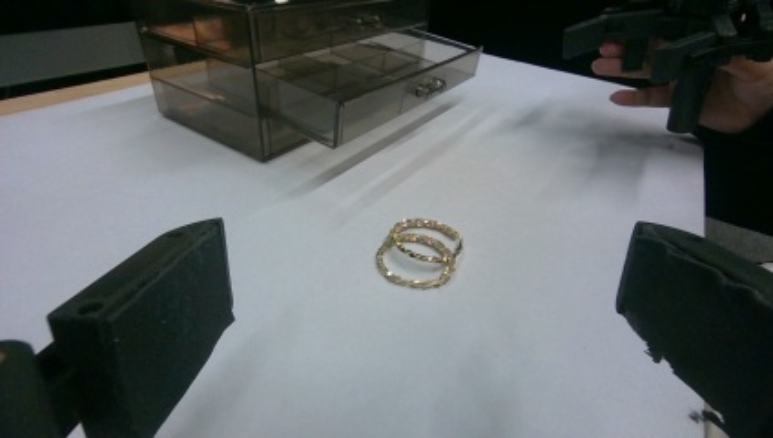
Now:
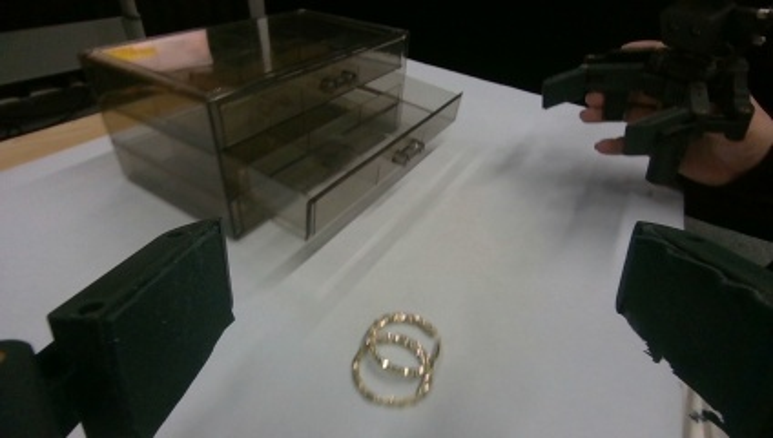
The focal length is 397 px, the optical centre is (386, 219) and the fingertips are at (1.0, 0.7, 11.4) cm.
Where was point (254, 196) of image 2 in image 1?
[284, 115]
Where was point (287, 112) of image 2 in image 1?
[319, 40]
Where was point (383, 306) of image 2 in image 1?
[406, 214]
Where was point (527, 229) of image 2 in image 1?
[547, 168]
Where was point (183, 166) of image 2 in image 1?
[216, 91]
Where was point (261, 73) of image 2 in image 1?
out of view
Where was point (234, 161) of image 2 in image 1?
[267, 76]
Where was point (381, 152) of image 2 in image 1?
[406, 78]
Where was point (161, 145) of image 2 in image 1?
[197, 71]
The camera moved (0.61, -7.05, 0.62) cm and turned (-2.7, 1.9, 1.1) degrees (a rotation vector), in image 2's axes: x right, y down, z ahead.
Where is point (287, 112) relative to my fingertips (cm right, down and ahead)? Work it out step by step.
Match in image 1: (319, 40)
Lens distortion: small
Without the rotation = (319, 40) rotated by (2.7, -1.9, -1.1) degrees = (300, 17)
Parallax in y = 17 − 112 = -95 px
Pixels from centre = 17 − 219 = -202 px
Depth = (focal length × move down − pixels from centre × move ahead) / parallax = (397 × (-7.05) − (-202) × 0.62) / (-95) = (-2798.85 − (-125.24)) / (-95) = -2673.61 / (-95) = 28.1 cm
Right of the camera = (x − centre x) × depth / focal length = (287 − 386) × 28.1 / 397 = -7.0 cm
Down from the camera = (y − centre y) × depth / focal length = (112 − 219) × 28.1 / 397 = -7.6 cm
From the fingertips = (right, down, depth) − fingertips = (-7.0, -7.6, 28.1) − (1.0, 0.7, 11.4) = (-8.0, -8.3, 16.7) cm
If I closed now, would that point be between the fingertips? no
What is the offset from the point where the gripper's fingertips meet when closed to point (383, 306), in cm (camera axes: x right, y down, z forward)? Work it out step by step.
Match in image 1: (406, 214)
Lens distortion: small
Without the rotation = (406, 214) rotated by (2.7, -1.9, -1.1) degrees = (393, 195)
Parallax in y = 195 − 306 = -111 px
Pixels from centre = 195 − 219 = -24 px
Depth = (focal length × move down − pixels from centre × move ahead) / parallax = (397 × (-7.05) − (-24) × 0.62) / (-111) = (-2798.85 − (-14.88)) / (-111) = -2783.97 / (-111) = 25.1 cm
Right of the camera = (x − centre x) × depth / focal length = (383 − 386) × 25.1 / 397 = -0.2 cm
Down from the camera = (y − centre y) × depth / focal length = (306 − 219) × 25.1 / 397 = 5.5 cm
From the fingertips = (right, down, depth) − fingertips = (-0.2, 5.5, 25.1) − (1.0, 0.7, 11.4) = (-1.2, 4.8, 13.7) cm
If I closed now, would that point be between the fingertips? no
